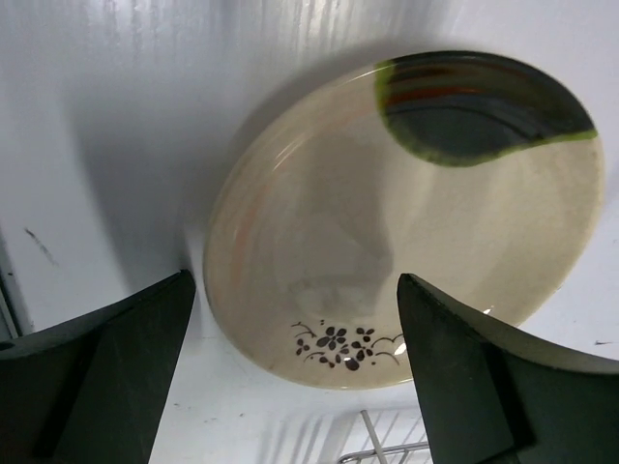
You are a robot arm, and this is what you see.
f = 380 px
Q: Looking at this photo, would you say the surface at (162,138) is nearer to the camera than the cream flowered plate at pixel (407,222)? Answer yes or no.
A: yes
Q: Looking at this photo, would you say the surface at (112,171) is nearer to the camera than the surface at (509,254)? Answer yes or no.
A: yes
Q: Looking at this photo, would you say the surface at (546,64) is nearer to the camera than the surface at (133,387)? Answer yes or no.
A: no
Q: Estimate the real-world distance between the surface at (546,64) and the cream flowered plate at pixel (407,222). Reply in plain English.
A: A string stretched from the surface at (546,64) to the cream flowered plate at pixel (407,222) would measure 0.070 meters.
